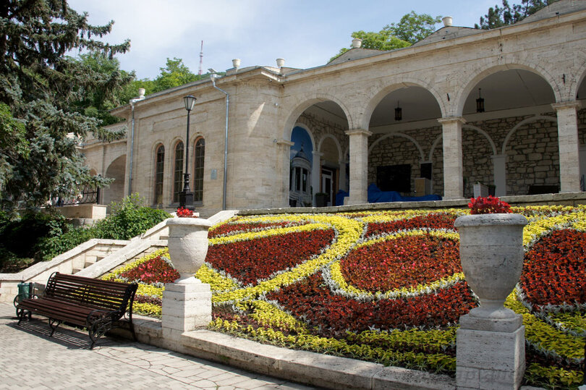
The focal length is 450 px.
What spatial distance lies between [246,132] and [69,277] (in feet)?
36.4

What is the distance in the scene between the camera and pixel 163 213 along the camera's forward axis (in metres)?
15.9

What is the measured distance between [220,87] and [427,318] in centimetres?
1581

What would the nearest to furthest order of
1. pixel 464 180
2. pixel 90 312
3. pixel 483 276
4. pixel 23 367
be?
pixel 483 276
pixel 23 367
pixel 90 312
pixel 464 180

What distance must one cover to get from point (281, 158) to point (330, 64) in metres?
4.27

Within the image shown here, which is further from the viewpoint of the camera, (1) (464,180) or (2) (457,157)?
(1) (464,180)

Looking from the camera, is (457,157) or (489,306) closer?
(489,306)

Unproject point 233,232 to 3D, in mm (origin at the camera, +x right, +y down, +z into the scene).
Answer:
(-1653, 1042, 12453)

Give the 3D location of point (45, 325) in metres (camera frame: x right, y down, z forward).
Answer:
(-4.42, 2.32, 8.02)

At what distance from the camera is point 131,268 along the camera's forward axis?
10625 mm

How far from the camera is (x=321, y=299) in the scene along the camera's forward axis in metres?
6.64

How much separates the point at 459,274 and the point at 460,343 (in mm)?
2829

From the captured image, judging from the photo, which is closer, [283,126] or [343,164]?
[283,126]

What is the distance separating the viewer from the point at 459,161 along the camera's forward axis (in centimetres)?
1471

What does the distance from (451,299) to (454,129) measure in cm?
1024

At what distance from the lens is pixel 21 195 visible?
13.4 meters

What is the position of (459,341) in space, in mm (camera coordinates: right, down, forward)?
(1444, 1266, 3895)

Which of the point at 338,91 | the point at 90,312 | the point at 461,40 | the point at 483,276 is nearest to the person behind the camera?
the point at 483,276

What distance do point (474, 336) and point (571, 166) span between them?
36.6ft

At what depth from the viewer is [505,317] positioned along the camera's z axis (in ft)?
12.5

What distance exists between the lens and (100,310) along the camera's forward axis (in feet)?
22.4

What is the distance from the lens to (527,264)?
642cm

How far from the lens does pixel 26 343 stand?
6703 mm
